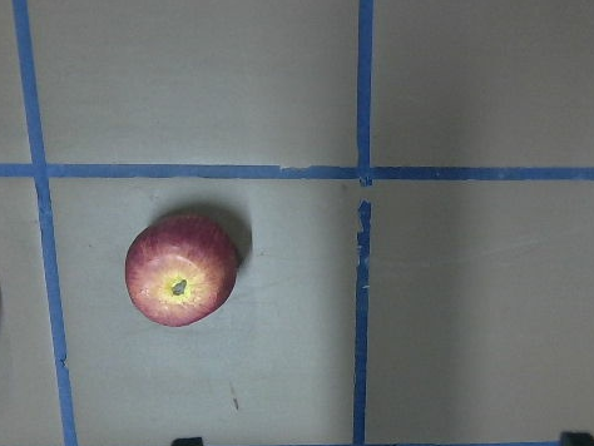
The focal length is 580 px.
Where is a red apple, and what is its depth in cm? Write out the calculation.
Position in the image: (181, 268)
Edges: (129, 295), (232, 243)
Apparent size = sqrt((232 - 129)^2 + (295 - 243)^2) = 115 px
Real size: about 7.7 cm
Depth = focal length * real size / apparent size = 580 * 7.7 / 115 = 38.8 cm
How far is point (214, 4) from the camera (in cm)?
40.1
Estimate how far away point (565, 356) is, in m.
0.478
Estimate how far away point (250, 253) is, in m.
0.448
